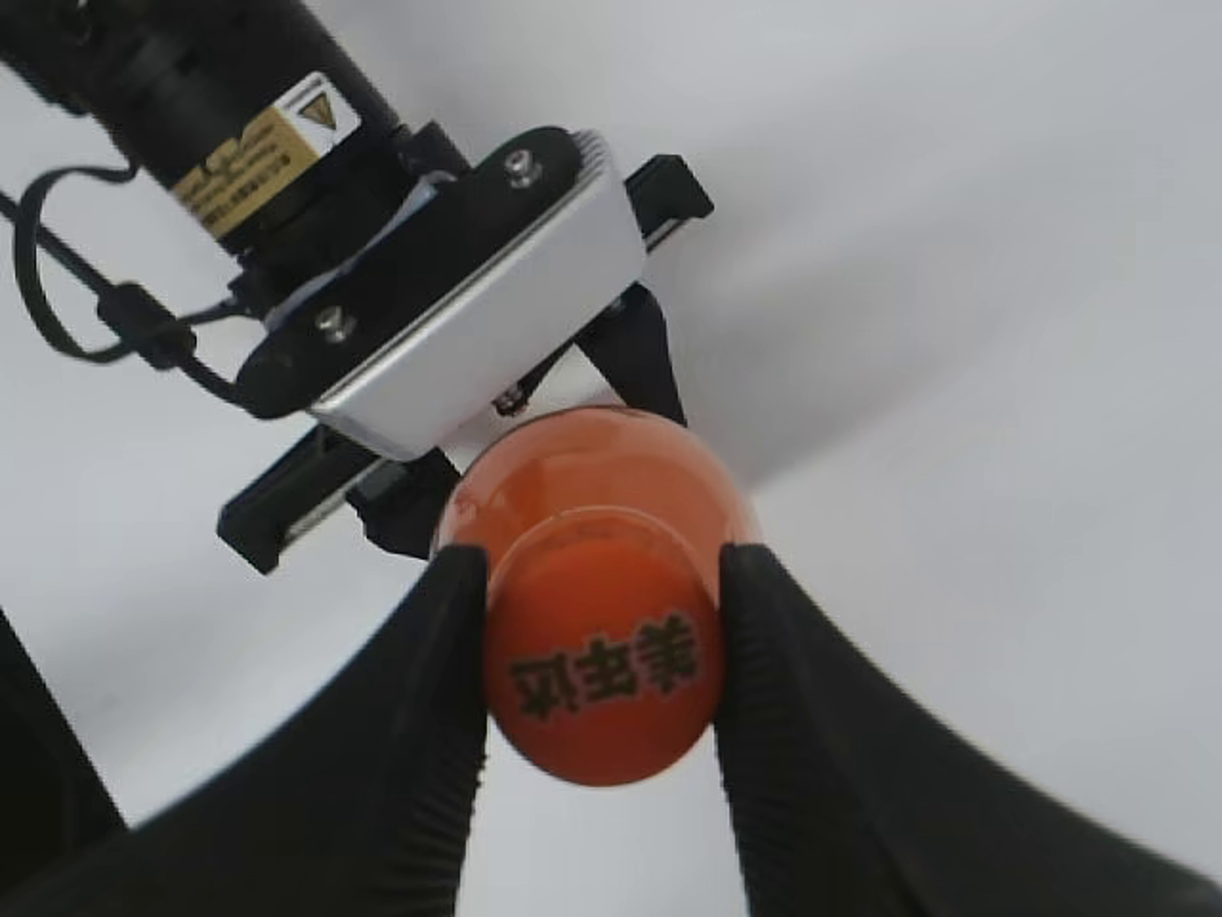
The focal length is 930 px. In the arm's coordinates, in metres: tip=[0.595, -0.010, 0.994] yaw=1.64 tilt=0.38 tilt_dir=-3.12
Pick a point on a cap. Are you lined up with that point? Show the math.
Cap: at (602, 669)
Spot straight below the gripper: (606, 620)
Error right in the image ~ -0.001 m
Error up in the image ~ -0.001 m
Image right, in the arm's axes = (cos(yaw), sin(yaw)) = (cos(1.64), sin(1.64)) = (-0.069, 0.998)
Image up, in the arm's axes = (-sin(yaw), cos(yaw)) = (-0.998, -0.069)
Move = error right * image right + error up * image up = -0.001 * (-0.069, 0.998) + (-0.001) * (-0.998, -0.069) = (0.001, -0.001) m
New position = tip + move = (0.595, -0.010) + (0.001, -0.001) = (0.596, -0.011) m
Length of the move = sqrt(0.001**2 + (-0.001)**2) = 0.001 m
Lined up (within 0.02 m)? 0.001 < 0.02, so yes
